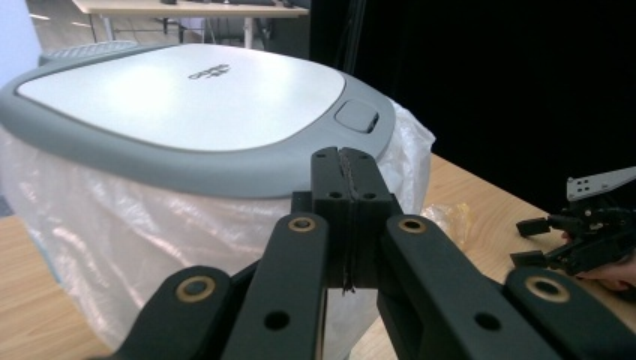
1. Let me know the depth of pixel (x=504, y=204).
1: 580 millimeters
2: 1182 millimeters
3: 2409 millimeters
1
2. Compared with pixel (x=297, y=92), is pixel (x=320, y=269) closer to the camera?
1: No
2: Yes
2
3. Which is further off, pixel (x=417, y=279) or pixel (x=68, y=26)?
1: pixel (x=68, y=26)
2: pixel (x=417, y=279)
1
4. Which sits in front relative to the camera, pixel (x=164, y=35) or pixel (x=237, y=171)?
1: pixel (x=164, y=35)
2: pixel (x=237, y=171)
2
